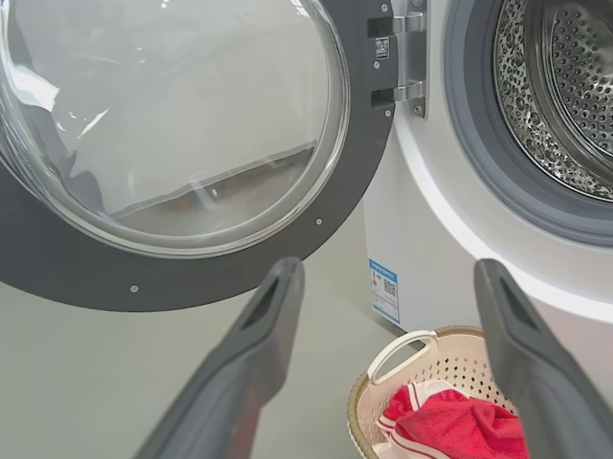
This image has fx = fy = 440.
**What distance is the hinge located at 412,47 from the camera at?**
About 19.0 in.

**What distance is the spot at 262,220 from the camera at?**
About 18.3 in.

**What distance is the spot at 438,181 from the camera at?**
About 20.9 in.

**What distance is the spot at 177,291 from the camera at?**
About 18.4 in.

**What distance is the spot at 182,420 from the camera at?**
About 2.7 in.

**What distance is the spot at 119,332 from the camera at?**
About 33.3 in.

